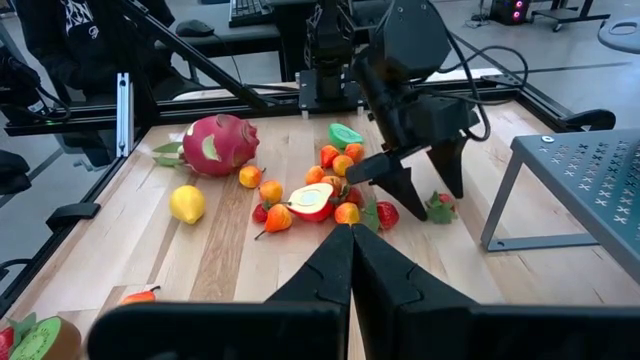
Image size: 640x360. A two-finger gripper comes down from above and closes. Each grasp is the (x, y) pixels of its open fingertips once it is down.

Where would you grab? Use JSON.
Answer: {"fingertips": [[166, 222], [214, 203]]}

